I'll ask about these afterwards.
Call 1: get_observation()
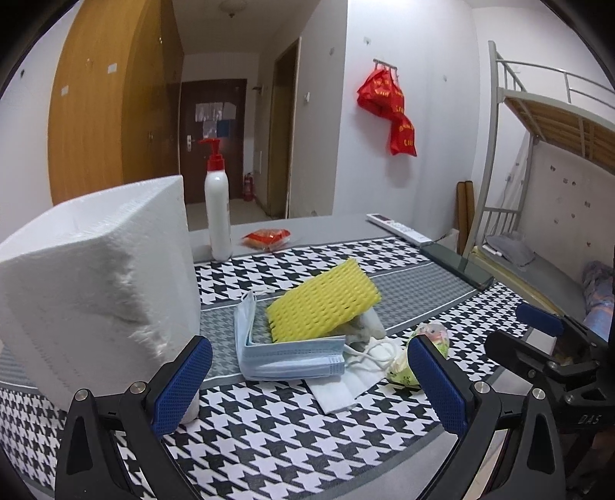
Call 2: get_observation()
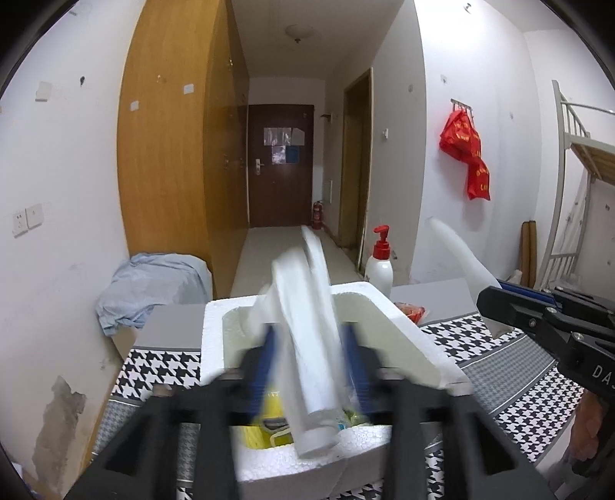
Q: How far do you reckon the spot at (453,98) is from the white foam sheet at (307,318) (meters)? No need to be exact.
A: 1.72
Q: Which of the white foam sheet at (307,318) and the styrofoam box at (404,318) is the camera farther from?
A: styrofoam box
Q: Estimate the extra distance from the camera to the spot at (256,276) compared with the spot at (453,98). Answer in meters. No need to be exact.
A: 1.26
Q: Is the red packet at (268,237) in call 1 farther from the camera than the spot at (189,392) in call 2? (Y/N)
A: Y.
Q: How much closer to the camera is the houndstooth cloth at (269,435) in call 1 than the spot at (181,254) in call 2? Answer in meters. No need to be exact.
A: 1.14
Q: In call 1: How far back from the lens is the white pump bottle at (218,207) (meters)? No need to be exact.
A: 0.34
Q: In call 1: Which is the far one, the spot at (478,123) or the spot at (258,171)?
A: spot at (258,171)
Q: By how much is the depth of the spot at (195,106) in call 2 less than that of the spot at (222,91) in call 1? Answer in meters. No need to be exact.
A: 1.76
